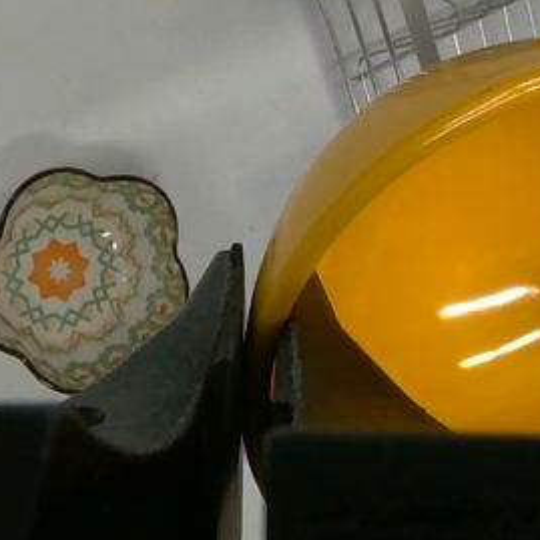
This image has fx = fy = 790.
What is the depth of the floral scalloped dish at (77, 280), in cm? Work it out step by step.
Real size ≈ 9.7 cm
Edges: (1, 347), (160, 188)
Apparent size = √((160 − 1)² + (347 − 188)²) = 225 px
Distance = focal length × real size / apparent size = 790 × 9.7 / 225 = 34.1 cm
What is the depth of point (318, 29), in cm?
47.3
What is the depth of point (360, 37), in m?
0.46
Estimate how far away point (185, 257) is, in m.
0.42
